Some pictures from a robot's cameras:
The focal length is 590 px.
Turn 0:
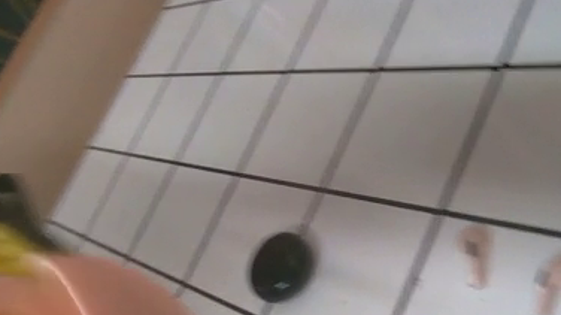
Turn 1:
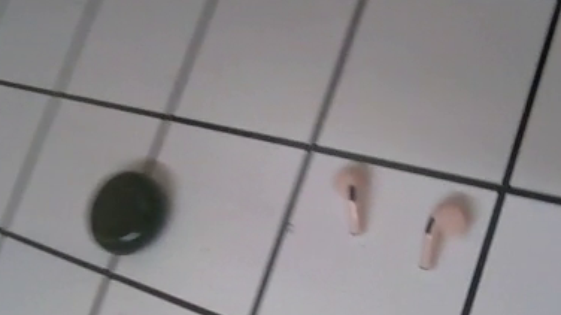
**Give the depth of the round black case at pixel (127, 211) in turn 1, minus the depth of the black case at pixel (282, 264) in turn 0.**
-2.3 inches

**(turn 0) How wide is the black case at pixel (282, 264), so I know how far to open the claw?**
~1.8 inches

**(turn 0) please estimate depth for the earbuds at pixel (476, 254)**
~12.4 inches

